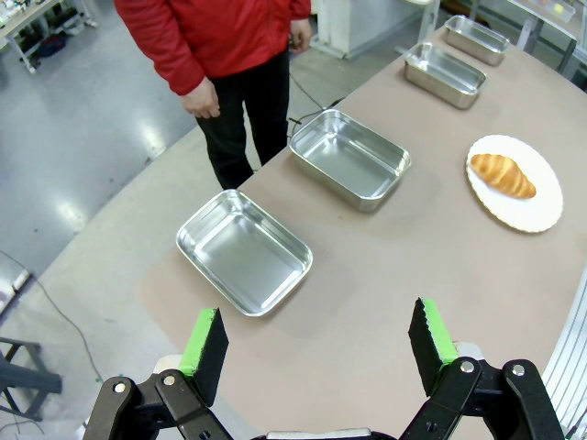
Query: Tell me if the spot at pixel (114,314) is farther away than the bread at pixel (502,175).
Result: Yes.
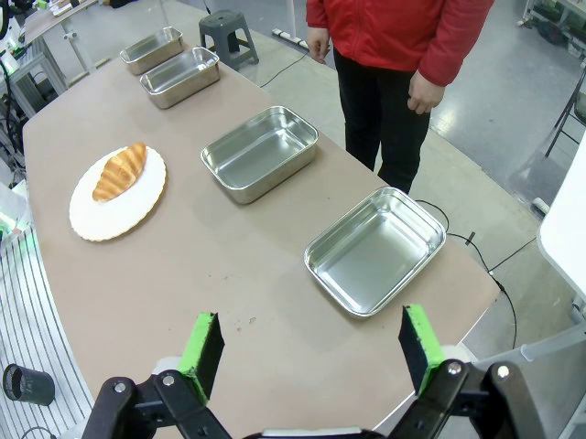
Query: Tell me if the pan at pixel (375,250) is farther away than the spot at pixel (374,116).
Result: No.
